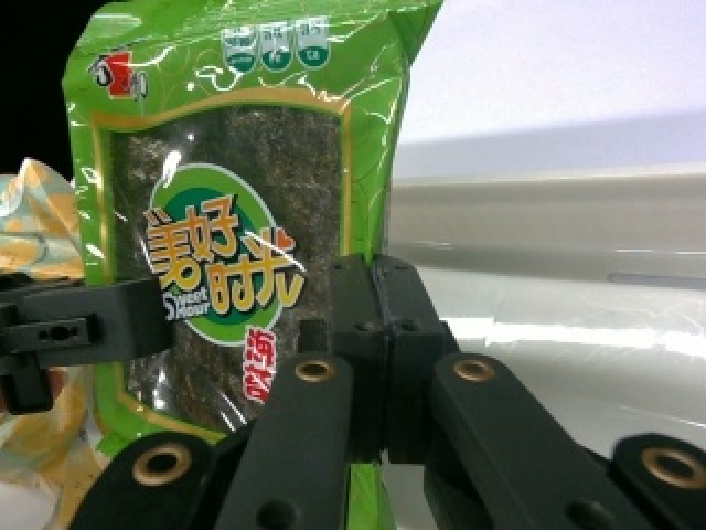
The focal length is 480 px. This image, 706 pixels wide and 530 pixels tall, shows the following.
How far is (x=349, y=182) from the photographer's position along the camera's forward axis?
0.11 meters

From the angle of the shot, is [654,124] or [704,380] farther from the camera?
[654,124]

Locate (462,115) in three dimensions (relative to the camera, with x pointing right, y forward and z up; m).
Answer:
(0.055, 0.246, 0.075)

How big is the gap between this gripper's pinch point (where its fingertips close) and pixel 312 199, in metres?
0.03

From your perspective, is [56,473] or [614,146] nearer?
[614,146]

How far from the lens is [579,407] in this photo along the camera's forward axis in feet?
0.49

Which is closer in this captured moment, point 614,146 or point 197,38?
point 197,38

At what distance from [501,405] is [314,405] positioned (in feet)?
0.08

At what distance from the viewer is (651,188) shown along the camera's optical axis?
145mm

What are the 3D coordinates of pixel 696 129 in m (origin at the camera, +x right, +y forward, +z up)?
(0.121, 0.175, 0.048)

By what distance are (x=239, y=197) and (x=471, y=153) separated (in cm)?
13.6

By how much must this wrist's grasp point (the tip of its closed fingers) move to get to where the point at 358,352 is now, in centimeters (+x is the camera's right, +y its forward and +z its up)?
(-0.2, -3.7, -0.7)

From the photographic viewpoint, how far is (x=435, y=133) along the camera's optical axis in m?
0.25

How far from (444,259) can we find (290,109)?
0.11 metres

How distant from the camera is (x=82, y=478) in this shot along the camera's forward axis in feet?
0.75

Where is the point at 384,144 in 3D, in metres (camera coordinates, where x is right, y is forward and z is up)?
(0.007, 0.109, 0.027)

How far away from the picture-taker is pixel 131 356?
14.2 centimetres

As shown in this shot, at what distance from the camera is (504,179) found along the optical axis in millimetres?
165

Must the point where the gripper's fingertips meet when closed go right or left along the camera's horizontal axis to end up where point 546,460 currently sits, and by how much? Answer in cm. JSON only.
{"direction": "right", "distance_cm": 2.0}

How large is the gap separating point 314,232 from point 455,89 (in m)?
0.18

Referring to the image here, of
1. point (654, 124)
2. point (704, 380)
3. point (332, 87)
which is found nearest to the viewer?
point (332, 87)

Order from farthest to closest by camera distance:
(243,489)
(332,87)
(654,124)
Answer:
(654,124) > (332,87) > (243,489)

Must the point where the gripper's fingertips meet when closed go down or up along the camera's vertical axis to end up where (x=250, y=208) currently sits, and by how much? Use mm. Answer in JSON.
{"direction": "up", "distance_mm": 22}

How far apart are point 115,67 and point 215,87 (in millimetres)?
37

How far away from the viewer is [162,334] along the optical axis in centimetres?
14.3

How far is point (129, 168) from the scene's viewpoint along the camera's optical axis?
148mm
